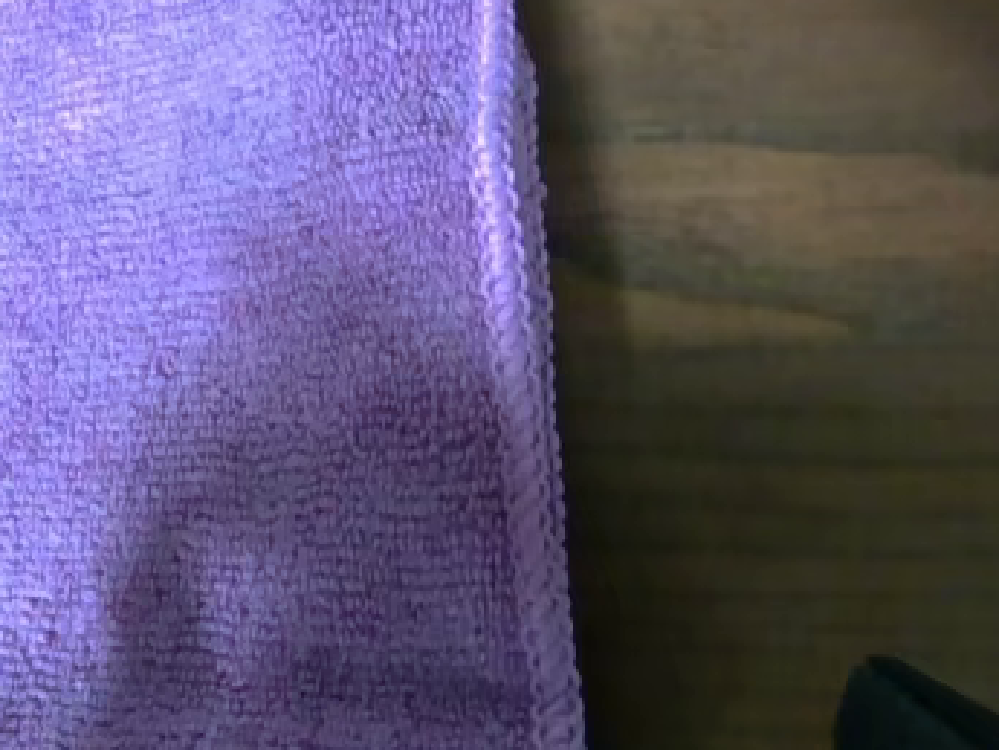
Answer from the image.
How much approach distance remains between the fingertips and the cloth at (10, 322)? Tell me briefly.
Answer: About 60 millimeters, forward only.
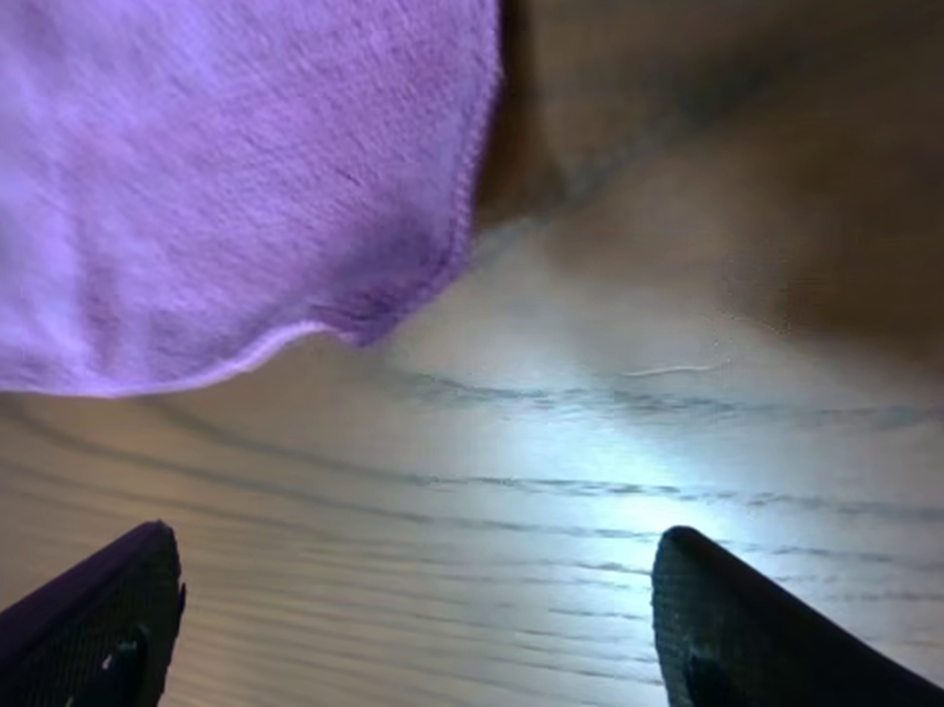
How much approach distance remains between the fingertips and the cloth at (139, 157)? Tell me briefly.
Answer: About 118 millimeters, forward only.
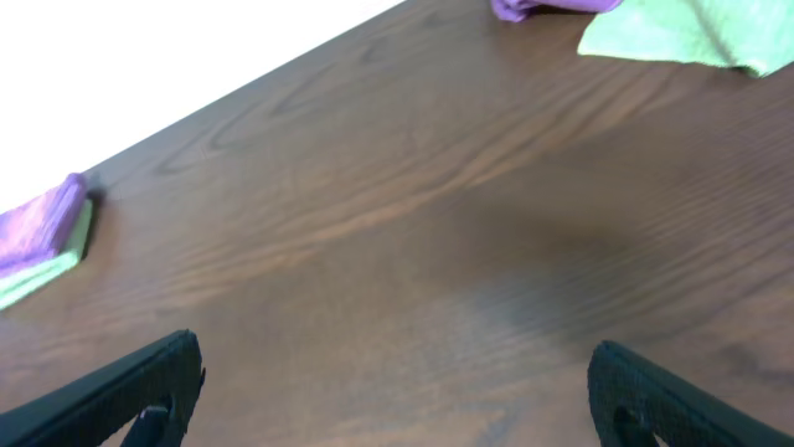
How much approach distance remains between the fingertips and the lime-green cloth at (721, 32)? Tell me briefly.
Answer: About 279 millimeters, forward only.
